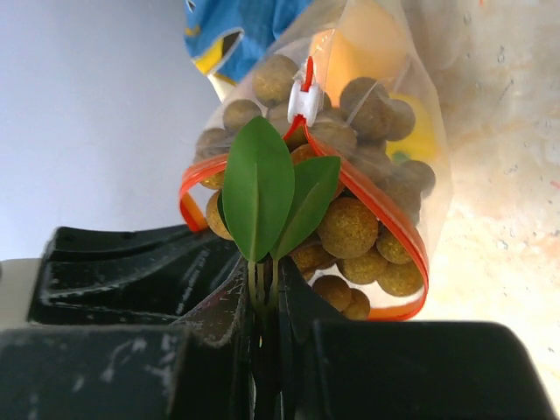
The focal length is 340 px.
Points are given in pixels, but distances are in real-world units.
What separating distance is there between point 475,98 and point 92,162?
0.613 m

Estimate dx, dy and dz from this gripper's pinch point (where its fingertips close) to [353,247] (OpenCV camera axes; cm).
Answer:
(3.6, -0.5, 0.2)

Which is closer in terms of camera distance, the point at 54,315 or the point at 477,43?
the point at 54,315

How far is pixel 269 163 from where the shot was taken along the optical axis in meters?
0.113

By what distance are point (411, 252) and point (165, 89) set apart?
24.56 inches

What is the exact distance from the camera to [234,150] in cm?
11.5

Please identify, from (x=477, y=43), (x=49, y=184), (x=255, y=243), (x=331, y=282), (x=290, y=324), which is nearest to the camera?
(x=290, y=324)

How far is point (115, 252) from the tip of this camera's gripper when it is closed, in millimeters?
109

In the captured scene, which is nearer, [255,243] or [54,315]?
[255,243]

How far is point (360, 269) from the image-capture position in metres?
0.171

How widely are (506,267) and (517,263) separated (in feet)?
0.035

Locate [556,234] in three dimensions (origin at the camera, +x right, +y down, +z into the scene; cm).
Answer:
(19.5, 1.6, 23.9)

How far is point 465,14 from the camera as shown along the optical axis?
0.247 metres

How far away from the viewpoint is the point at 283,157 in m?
0.115

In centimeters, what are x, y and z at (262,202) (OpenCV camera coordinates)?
(-0.6, -0.3, 11.2)

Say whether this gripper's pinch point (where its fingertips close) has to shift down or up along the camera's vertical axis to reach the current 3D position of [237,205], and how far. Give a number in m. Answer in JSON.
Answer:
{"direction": "up", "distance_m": 0.023}

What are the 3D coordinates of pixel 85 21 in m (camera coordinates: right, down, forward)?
(-0.324, -0.319, 0.564)

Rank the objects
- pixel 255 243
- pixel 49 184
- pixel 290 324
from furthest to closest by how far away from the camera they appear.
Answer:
pixel 49 184, pixel 255 243, pixel 290 324

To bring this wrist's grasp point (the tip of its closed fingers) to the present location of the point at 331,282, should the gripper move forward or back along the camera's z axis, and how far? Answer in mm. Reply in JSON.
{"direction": "forward", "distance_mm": 27}

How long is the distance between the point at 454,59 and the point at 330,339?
11.73 inches

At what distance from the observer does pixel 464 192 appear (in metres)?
0.295

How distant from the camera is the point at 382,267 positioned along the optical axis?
0.566 ft

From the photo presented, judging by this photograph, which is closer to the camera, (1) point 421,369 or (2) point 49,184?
(1) point 421,369

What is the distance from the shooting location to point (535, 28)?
213 mm

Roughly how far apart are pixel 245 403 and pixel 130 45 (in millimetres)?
684

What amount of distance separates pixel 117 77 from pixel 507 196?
0.623 meters

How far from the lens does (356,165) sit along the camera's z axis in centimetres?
14.9
